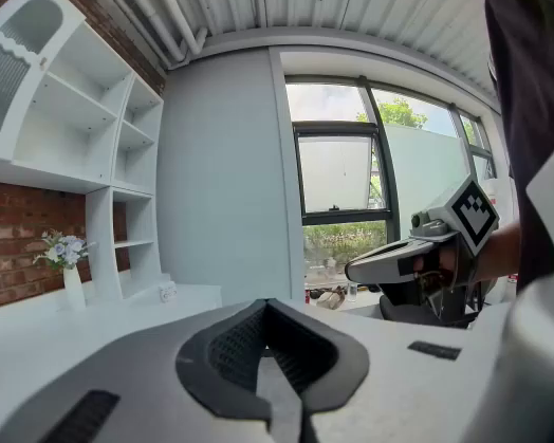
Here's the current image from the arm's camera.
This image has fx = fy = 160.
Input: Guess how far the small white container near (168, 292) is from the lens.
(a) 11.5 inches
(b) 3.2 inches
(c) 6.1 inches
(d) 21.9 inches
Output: (d) 21.9 inches
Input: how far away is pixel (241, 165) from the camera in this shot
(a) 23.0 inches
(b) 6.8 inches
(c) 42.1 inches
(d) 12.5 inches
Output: (c) 42.1 inches
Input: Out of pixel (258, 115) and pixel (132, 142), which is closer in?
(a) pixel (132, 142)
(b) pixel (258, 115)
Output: (a) pixel (132, 142)
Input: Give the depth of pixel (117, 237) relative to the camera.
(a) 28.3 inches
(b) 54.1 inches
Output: (a) 28.3 inches
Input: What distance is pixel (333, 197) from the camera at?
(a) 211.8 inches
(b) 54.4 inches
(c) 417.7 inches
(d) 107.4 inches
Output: (b) 54.4 inches
